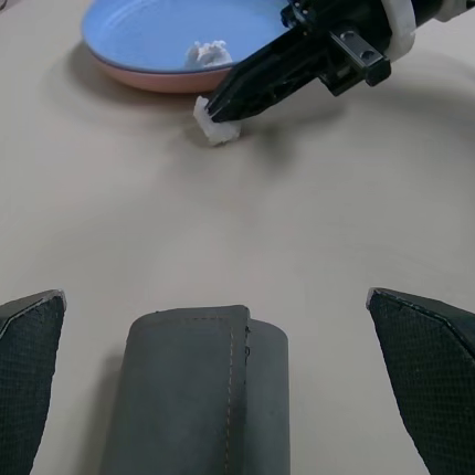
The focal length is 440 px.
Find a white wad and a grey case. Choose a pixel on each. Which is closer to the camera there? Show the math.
White wad: at (218, 126), depth ≈ 27.4 cm
Grey case: at (199, 420), depth ≈ 13.6 cm
Comparison: 13.6 < 27.4
Closer: grey case
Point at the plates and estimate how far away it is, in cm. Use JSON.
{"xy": [156, 45], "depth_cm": 36.6}
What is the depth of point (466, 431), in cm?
6.8
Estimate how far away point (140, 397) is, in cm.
14.7
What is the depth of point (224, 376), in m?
0.144
